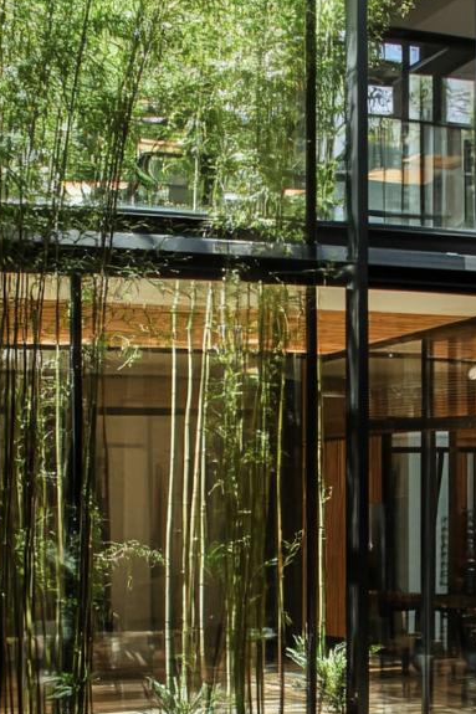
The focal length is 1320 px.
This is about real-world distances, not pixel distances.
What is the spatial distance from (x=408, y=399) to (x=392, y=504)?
651 millimetres

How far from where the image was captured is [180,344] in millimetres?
6919

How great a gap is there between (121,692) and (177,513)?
0.96m

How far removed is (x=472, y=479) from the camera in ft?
26.5

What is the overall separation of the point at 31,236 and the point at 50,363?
59 cm

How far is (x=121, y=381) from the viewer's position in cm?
678

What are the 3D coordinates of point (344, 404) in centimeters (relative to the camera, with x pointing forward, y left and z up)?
(736, -59, -26)

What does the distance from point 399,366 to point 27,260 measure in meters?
2.64

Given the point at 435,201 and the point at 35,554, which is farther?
the point at 435,201

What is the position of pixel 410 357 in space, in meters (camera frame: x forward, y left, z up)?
(8.08, -1.05, 0.00)

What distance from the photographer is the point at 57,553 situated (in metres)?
6.30

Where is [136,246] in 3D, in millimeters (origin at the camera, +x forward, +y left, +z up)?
(6679, 499, 534)

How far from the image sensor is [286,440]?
702 cm

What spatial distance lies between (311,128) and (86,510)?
239cm

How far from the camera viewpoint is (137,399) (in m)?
6.82

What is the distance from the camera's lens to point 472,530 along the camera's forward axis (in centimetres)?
806

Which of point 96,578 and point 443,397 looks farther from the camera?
point 443,397

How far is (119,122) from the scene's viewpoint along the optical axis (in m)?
6.49

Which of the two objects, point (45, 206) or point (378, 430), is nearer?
point (45, 206)

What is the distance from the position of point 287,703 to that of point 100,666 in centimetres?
106

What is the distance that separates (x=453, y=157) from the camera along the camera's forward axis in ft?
25.8
